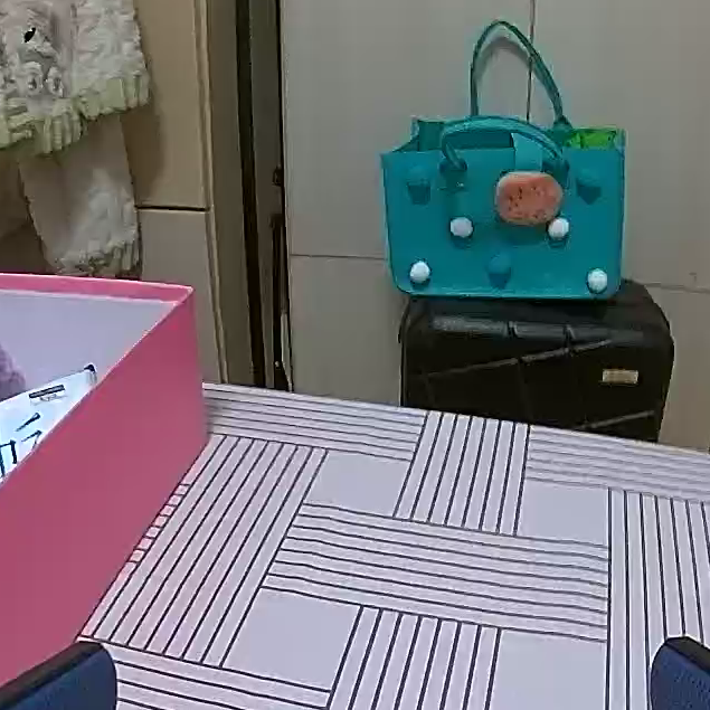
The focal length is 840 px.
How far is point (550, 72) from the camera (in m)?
1.014
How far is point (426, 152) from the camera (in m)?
0.931
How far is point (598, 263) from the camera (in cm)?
98.5
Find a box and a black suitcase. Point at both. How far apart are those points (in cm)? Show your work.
Box: at (29, 566), depth: about 33.5 cm
Black suitcase: at (557, 365), depth: about 100.6 cm
Gap in the image plane: about 40.2 cm
Depth gap = 100.6 - 33.5 = 67.1 cm
Straight-line distance = sqrt(gap in the image plane^2 + depth gap^2) = sqrt(40.2^2 + 67.1^2) = 78.2 cm
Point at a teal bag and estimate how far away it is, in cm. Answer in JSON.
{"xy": [494, 202], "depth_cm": 93.8}
